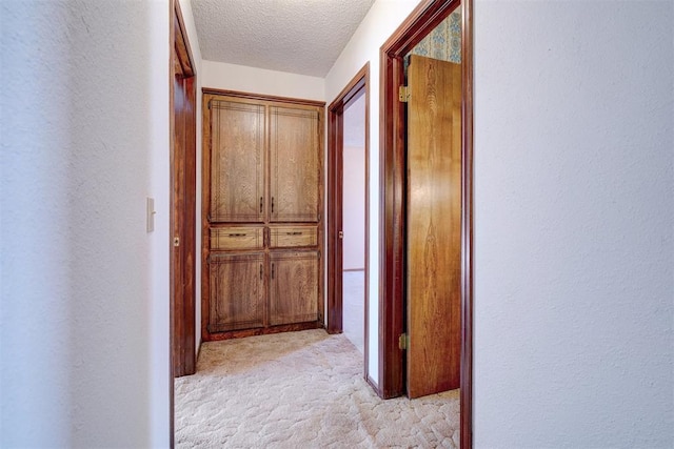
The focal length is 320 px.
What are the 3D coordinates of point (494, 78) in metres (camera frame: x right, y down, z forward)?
(0.56, -0.52, 1.15)

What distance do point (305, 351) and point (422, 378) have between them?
3.43ft

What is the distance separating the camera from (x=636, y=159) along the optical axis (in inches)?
29.6

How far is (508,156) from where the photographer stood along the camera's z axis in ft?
3.59

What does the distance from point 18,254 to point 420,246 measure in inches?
70.9

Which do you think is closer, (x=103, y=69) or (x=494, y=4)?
(x=103, y=69)

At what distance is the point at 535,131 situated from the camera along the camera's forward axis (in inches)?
39.2

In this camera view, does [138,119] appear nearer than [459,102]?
Yes

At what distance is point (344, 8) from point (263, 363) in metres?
2.60

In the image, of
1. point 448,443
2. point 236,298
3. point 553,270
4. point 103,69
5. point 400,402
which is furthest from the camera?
point 236,298

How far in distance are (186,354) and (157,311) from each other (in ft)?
4.16

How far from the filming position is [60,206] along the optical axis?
549 millimetres

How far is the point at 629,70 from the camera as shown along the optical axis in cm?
77

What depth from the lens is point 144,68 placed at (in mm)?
1021

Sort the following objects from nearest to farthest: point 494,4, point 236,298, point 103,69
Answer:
point 103,69 < point 494,4 < point 236,298

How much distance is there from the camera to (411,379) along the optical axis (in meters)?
1.97

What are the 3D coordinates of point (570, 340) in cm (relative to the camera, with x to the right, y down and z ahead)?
(65, 32, 89)

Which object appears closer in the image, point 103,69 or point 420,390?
point 103,69

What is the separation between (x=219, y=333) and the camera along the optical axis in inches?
114

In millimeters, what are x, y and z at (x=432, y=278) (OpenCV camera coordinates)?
(593, 334, 1999)

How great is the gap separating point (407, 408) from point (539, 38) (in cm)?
188

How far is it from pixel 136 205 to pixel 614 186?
4.21 feet

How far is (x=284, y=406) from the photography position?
1.88 meters
